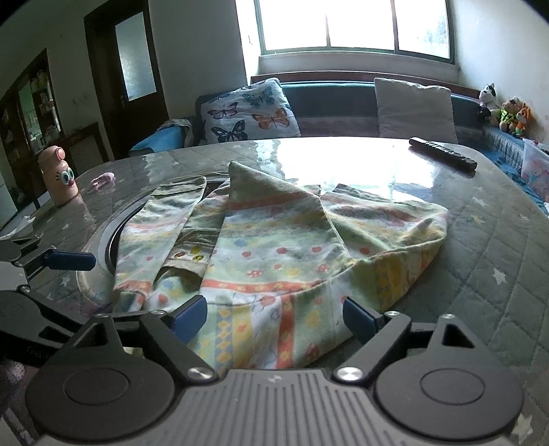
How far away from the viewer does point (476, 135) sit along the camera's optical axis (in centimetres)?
134.7

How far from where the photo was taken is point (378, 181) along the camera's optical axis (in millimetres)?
367

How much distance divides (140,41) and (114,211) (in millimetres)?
2629

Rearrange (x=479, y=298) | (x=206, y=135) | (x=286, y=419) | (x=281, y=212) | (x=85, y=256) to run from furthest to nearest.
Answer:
(x=206, y=135) → (x=281, y=212) → (x=85, y=256) → (x=479, y=298) → (x=286, y=419)

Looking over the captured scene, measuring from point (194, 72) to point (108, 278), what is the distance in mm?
2072

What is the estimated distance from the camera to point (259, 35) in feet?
6.49

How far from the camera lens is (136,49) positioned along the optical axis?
1.82 metres

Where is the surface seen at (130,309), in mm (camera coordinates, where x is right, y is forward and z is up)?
(-131, 199, -65)

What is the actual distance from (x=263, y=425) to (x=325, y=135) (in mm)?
1884

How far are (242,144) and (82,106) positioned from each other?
108.58 inches

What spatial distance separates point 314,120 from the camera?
1686mm

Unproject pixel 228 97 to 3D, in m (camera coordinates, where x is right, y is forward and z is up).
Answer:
(-0.323, 1.572, 0.985)

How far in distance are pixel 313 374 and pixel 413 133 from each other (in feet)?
5.95

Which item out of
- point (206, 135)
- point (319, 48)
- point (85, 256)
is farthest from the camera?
point (319, 48)

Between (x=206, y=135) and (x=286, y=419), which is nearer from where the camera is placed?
(x=286, y=419)

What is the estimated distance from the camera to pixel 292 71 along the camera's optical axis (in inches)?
82.13

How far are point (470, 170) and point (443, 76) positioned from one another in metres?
2.40

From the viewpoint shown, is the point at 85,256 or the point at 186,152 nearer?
the point at 85,256

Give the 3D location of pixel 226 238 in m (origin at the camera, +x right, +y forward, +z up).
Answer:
(-0.054, 0.283, 0.000)

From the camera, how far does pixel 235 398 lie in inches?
1.91

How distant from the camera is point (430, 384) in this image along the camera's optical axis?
0.04m

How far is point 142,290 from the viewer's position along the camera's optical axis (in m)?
0.22

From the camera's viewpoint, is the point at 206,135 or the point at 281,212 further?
the point at 206,135
